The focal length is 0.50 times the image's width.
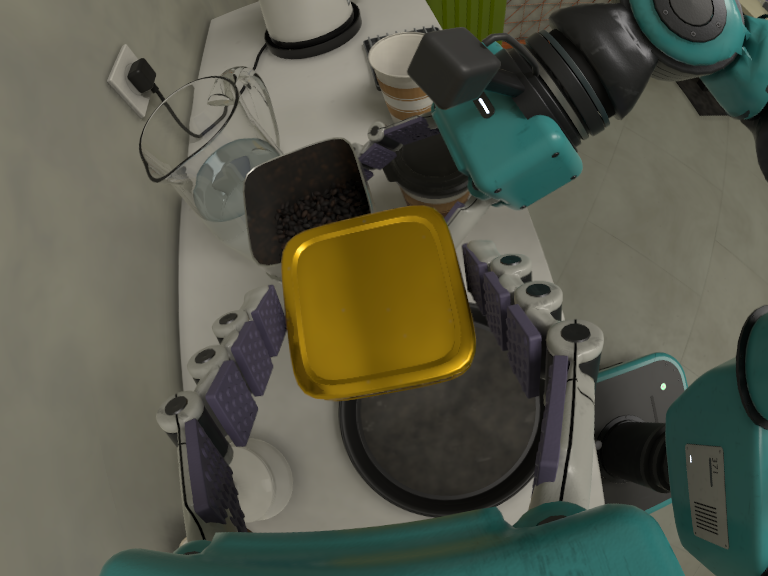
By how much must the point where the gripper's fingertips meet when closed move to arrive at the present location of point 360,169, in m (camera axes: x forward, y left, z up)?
(0.060, 0.008, 0.073)

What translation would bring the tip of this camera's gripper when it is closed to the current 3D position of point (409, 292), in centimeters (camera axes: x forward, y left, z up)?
(0.4, -1.5, 0.4)

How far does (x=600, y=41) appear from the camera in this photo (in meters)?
0.13

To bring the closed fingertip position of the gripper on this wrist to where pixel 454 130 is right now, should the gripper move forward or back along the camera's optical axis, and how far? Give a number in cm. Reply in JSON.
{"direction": "forward", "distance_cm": 3.6}

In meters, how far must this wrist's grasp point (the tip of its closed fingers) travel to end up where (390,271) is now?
0.02

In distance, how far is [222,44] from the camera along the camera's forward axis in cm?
61.9

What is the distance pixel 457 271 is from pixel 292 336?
73 millimetres

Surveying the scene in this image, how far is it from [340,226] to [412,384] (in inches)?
2.94

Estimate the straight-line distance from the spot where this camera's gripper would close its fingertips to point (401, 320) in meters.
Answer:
0.01

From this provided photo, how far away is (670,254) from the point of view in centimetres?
121.4

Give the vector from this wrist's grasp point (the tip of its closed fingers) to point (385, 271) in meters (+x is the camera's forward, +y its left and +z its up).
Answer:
(0.008, -0.006, 0.012)

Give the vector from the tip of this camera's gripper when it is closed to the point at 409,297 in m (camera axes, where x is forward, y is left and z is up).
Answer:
(0.004, -0.015, 0.002)

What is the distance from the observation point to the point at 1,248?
0.19 m

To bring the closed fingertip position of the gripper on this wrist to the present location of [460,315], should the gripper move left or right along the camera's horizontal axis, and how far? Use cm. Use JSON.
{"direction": "right", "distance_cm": 3.5}

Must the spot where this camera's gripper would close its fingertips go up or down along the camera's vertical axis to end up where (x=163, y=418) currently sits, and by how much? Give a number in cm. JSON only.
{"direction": "down", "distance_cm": 3.0}

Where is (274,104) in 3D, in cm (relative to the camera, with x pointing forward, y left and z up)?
(53.3, 17.2, 28.8)

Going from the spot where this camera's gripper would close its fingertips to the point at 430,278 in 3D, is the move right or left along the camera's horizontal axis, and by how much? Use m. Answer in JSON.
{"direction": "right", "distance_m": 0.024}

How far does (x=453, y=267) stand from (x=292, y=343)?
7.3 centimetres

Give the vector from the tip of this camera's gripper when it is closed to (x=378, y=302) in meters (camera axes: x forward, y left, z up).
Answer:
(0.005, -0.003, 0.000)

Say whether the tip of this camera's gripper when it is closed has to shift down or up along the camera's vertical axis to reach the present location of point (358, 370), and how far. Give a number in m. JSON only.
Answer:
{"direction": "down", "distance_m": 0.027}
